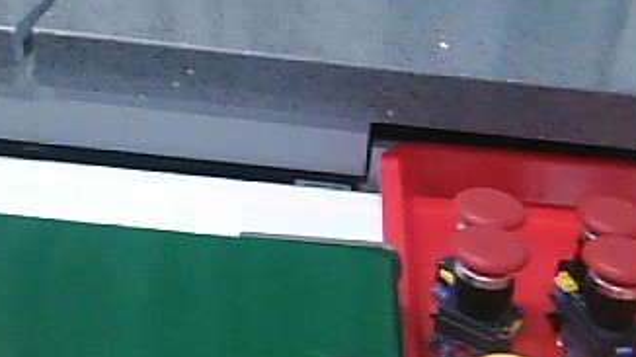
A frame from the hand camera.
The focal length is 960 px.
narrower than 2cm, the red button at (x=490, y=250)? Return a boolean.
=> False
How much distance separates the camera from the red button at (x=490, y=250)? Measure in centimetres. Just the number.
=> 45.5
